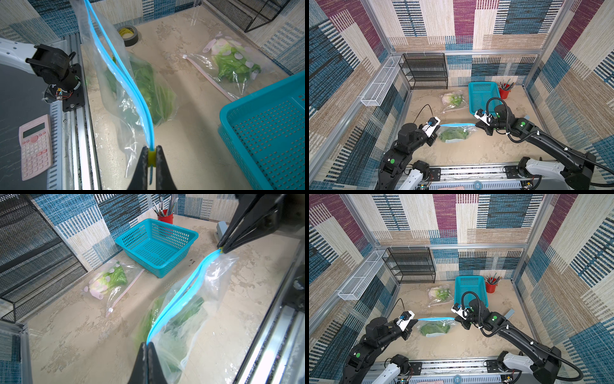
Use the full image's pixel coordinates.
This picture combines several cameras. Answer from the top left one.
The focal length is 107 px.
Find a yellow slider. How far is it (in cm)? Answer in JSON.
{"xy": [151, 156], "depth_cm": 9.0}
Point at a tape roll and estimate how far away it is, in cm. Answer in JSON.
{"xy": [129, 35], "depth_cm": 53.7}
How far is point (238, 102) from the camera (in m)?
0.277
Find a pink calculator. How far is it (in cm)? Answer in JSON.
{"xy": [35, 147], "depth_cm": 31.1}
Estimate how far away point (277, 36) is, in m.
0.418
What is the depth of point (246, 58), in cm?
34.4
